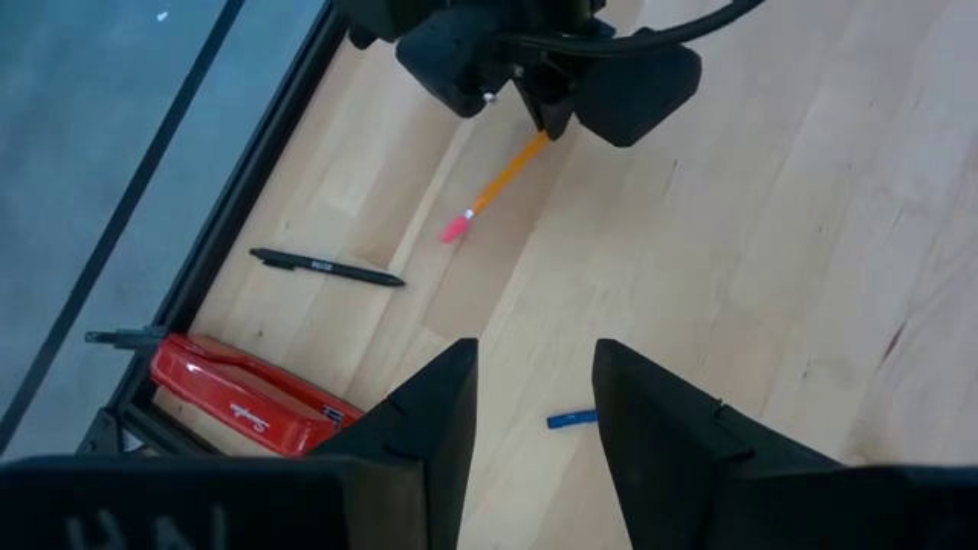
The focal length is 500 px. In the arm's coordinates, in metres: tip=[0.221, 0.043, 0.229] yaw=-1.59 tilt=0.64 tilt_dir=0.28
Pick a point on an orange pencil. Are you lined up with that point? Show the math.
Orange pencil: pixel (456, 228)
Spot straight below the gripper: (584, 395)
Offset right in the image ~ -0.093 m
Offset up in the image ~ 0.128 m
Image right, in the arm's axes = (cos(yaw), sin(yaw)) = (cos(-1.59), sin(-1.59)) = (-0.019, -1.000)
Image up, in the arm's axes = (-sin(yaw), cos(yaw)) = (1.000, -0.019)
Move = offset right * image right + offset up * image up = -0.093 * (-0.019, -1.000) + 0.128 * (1.000, -0.019) = (0.130, 0.091) m
Goal = tip + move = (0.221, 0.043) + (0.130, 0.091) = (0.351, 0.134) m
Distance to move = sqrt(0.130**2 + 0.091**2) = 0.159 m
Lined up (within 0.02 m)? 0.159 >= 0.02, so no
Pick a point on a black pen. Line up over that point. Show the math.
Black pen: pixel (283, 260)
Spot straight below the gripper: (584, 395)
Offset right in the image ~ -0.242 m
Offset up in the image ~ 0.110 m
Image right, in the arm's axes = (cos(yaw), sin(yaw)) = (cos(-1.59), sin(-1.59)) = (-0.019, -1.000)
Image up, in the arm's axes = (-sin(yaw), cos(yaw)) = (1.000, -0.019)
Move = offset right * image right + offset up * image up = -0.242 * (-0.019, -1.000) + 0.110 * (1.000, -0.019) = (0.115, 0.240) m
Goal = tip + move = (0.221, 0.043) + (0.115, 0.240) = (0.336, 0.283) m
Distance to move = sqrt(0.115**2 + 0.240**2) = 0.266 m
Lined up already (within 0.02 m)? 0.266 >= 0.02, so no
